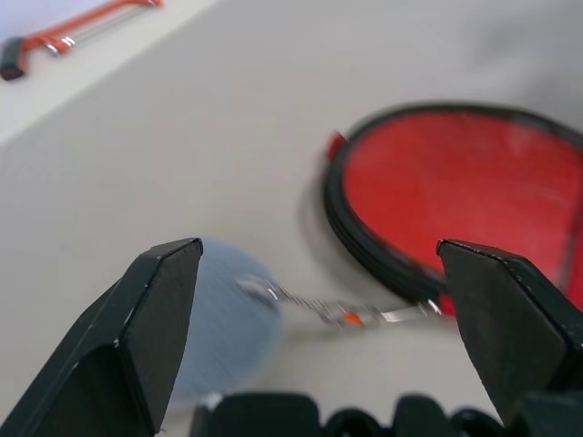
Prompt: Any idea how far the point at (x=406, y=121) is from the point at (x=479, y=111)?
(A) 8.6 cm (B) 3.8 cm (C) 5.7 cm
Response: C

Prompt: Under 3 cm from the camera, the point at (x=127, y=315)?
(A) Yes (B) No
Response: B

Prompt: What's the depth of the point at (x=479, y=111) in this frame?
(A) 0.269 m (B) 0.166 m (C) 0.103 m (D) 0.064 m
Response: A

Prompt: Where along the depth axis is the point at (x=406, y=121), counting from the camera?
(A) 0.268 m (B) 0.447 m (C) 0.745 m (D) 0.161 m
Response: A

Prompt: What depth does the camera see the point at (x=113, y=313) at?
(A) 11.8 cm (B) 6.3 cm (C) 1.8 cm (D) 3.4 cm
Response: B

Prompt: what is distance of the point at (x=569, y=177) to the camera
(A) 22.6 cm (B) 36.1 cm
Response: A

